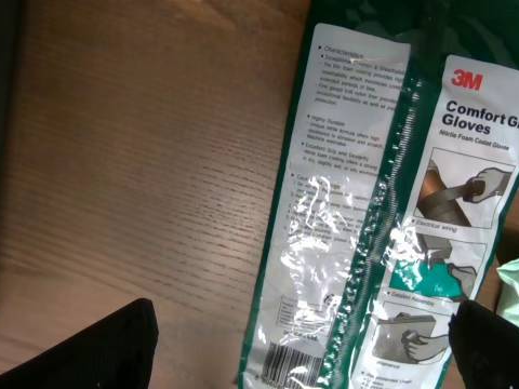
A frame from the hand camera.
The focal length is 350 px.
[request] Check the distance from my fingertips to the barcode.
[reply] 15.5 centimeters
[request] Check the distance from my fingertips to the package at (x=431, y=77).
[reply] 14.1 centimeters
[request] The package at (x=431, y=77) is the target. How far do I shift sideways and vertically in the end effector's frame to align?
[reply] right: 6.7 centimeters / up: 4.8 centimeters
